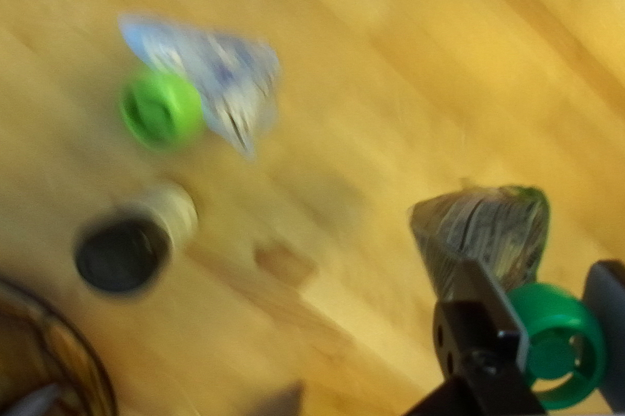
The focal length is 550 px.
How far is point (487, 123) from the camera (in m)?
0.360
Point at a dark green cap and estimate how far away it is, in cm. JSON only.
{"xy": [541, 305], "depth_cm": 15.0}
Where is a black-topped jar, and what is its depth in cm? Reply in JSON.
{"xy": [122, 252], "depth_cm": 28.5}
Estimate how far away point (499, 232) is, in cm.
20.0
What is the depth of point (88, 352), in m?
0.413
